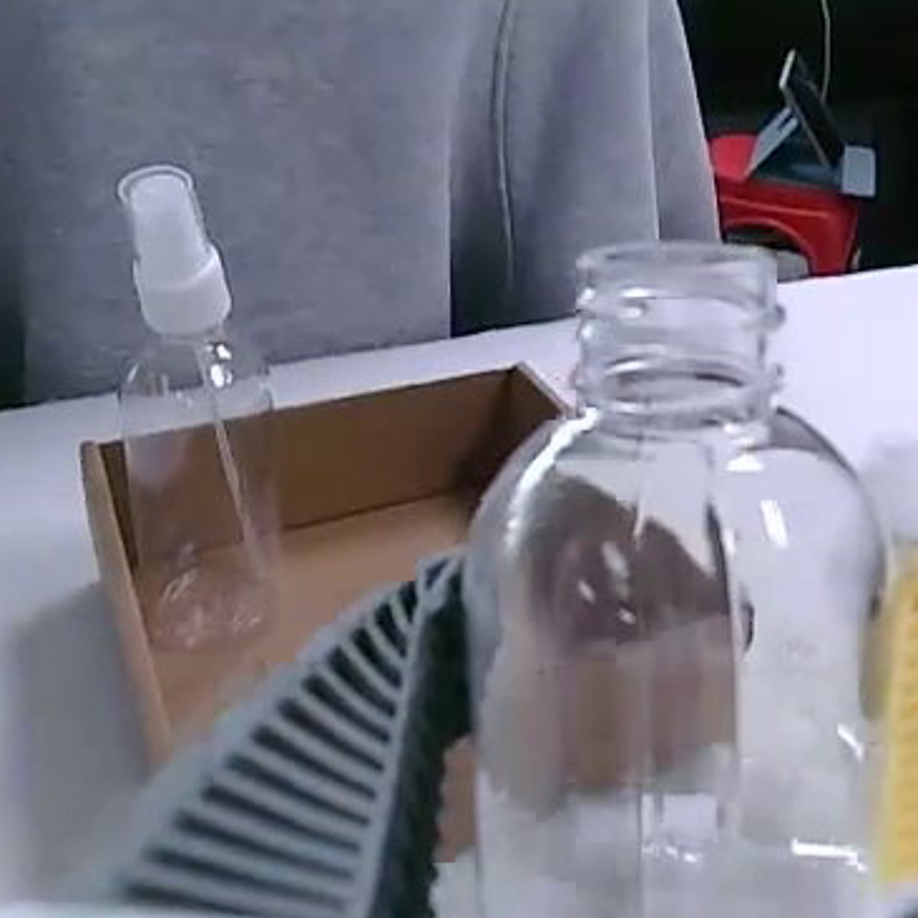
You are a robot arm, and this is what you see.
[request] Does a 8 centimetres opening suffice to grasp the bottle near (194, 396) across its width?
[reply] yes
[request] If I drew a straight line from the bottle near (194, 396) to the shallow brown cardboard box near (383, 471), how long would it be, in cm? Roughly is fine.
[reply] Close to 10 centimetres.
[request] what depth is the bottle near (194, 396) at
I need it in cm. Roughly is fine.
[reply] Estimated at 33 centimetres.
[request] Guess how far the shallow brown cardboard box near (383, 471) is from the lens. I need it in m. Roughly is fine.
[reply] Around 0.41 metres.
